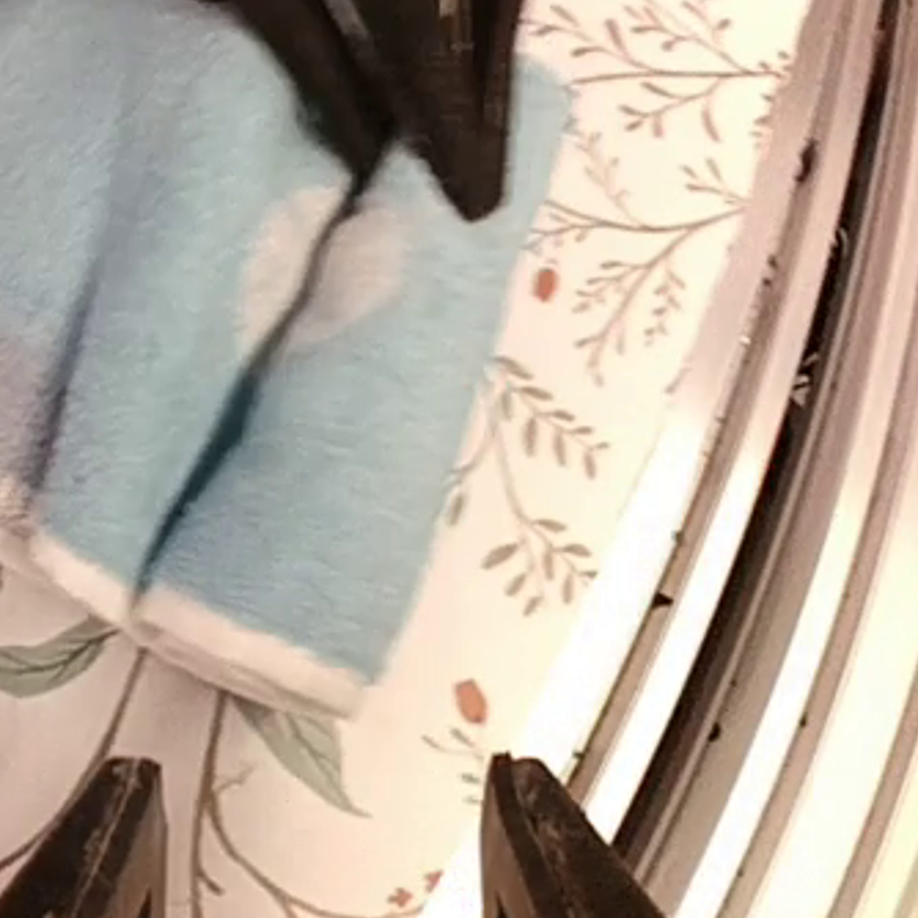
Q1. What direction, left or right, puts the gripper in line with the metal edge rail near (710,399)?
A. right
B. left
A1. A. right

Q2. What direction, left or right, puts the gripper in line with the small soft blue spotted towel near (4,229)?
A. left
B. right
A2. A. left

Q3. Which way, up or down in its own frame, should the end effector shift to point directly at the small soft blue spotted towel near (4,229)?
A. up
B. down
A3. A. up

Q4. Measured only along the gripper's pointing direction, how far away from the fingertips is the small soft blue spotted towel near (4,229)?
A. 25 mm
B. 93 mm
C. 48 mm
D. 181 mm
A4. B. 93 mm

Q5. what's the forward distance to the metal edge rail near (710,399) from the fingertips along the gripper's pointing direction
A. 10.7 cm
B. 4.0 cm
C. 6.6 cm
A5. A. 10.7 cm

